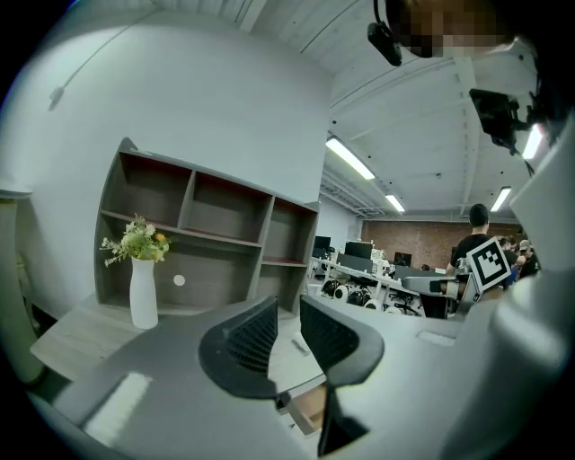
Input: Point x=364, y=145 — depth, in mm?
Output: 1980
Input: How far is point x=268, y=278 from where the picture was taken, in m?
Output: 0.680
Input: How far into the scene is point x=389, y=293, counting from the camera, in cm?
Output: 320.1
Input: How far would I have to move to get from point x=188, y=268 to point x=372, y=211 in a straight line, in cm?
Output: 561.6
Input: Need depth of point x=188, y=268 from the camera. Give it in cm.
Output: 49.0
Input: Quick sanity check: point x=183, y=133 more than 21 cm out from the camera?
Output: yes
